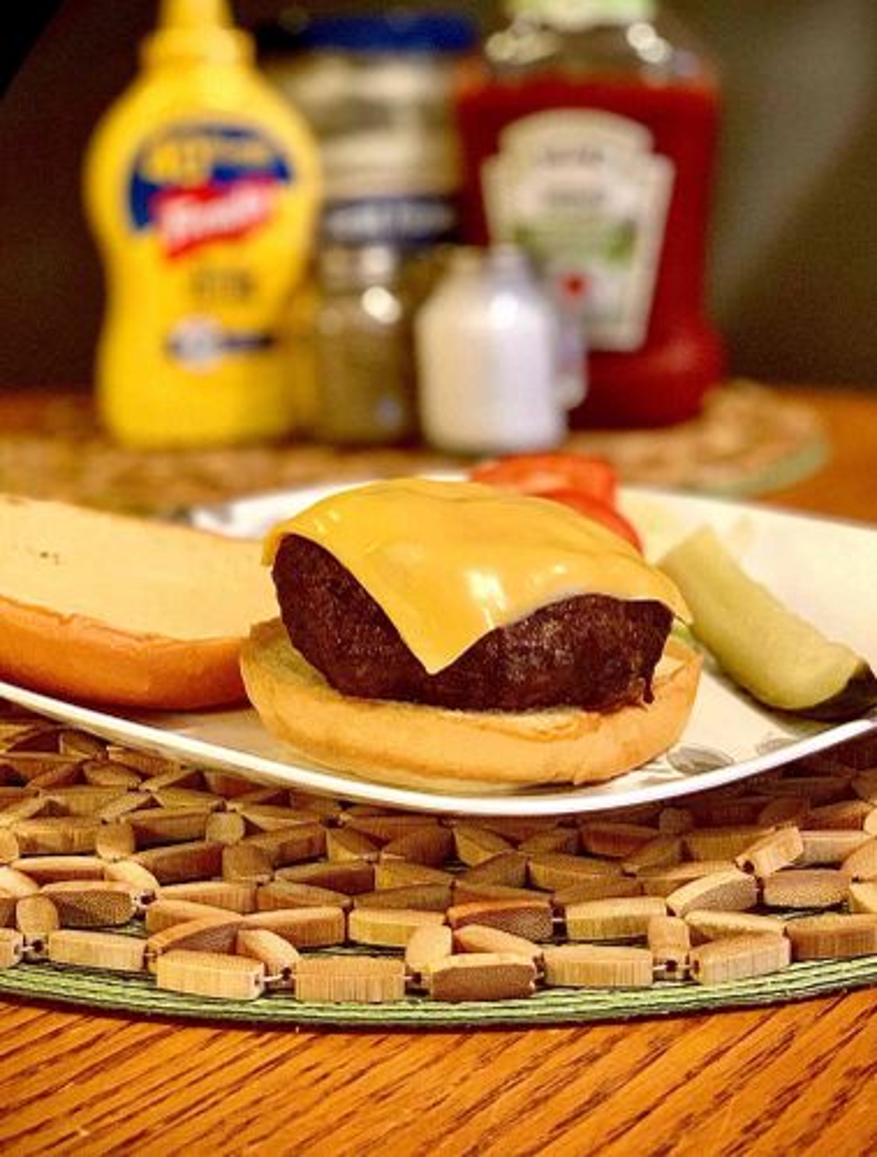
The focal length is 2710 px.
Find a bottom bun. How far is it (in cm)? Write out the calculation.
Pixel: (459, 732)
Opposite edges: (260, 713), (672, 741)
Size in pixels = √((672 - 260)² + (741 - 713)²) = 413 px
True size ≈ 9.6 cm
Depth = focal length × true size / size in pixels = 2710 × 9.6 / 413 = 63.0 cm
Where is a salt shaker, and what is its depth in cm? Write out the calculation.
Pixel: (489, 357)
Opposite edges: (482, 251), (496, 452)
Size in pixels = √((496 - 482)² + (452 - 251)²) = 201 px
True size ≈ 8.4 cm
Depth = focal length × true size / size in pixels = 2710 × 8.4 / 201 = 113.3 cm
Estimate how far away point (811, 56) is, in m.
1.384
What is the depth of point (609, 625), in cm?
63.2
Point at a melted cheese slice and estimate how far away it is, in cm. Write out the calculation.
Pixel: (468, 558)
Opposite edges: (269, 535), (681, 595)
Size in pixels = √((681 - 269)² + (595 - 535)²) = 416 px
True size ≈ 9.7 cm
Depth = focal length × true size / size in pixels = 2710 × 9.7 / 416 = 63.2 cm
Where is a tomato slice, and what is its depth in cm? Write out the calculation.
Pixel: (551, 475)
Opposite edges: (473, 468), (616, 477)
Size in pixels = √((616 - 473)² + (477 - 468)²) = 143 px
True size ≈ 4.4 cm
Depth = focal length × true size / size in pixels = 2710 × 4.4 / 143 = 83.4 cm
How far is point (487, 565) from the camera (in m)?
0.622
